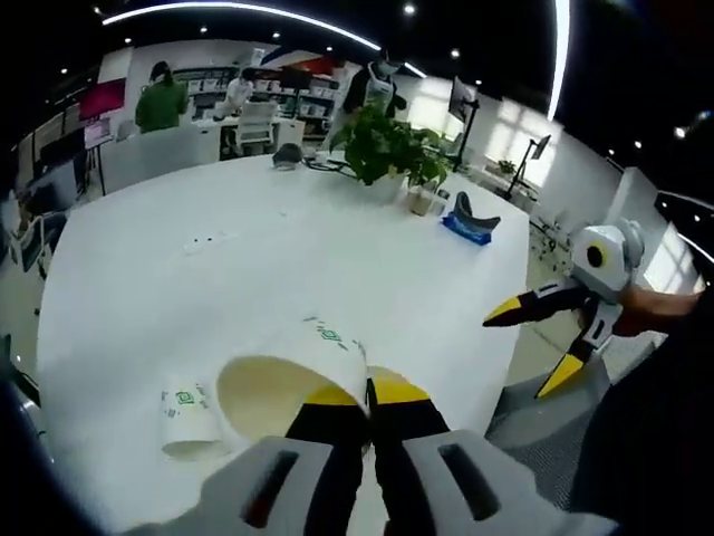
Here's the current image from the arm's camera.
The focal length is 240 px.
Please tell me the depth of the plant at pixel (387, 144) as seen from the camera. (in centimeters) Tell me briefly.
The plant at pixel (387, 144) sits about 61.3 centimeters away.
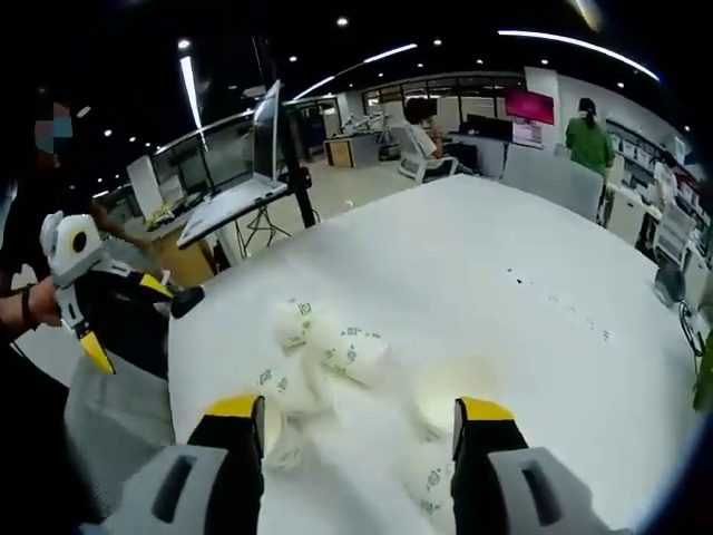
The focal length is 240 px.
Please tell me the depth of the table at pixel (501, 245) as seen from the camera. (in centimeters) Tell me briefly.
The table at pixel (501, 245) sits about 44.2 centimeters away.
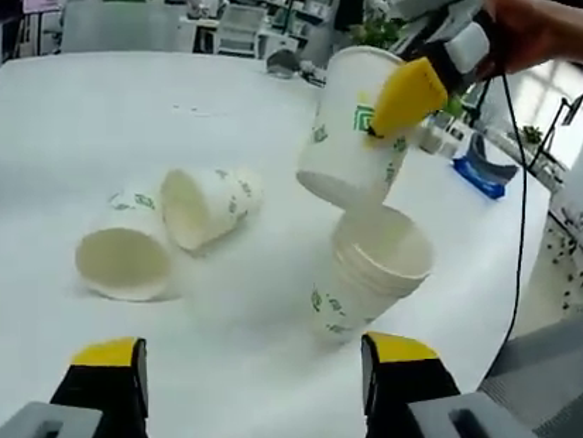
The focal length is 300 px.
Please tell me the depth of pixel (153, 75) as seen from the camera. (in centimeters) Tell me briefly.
Pixel (153, 75) sits about 63.6 centimeters away.
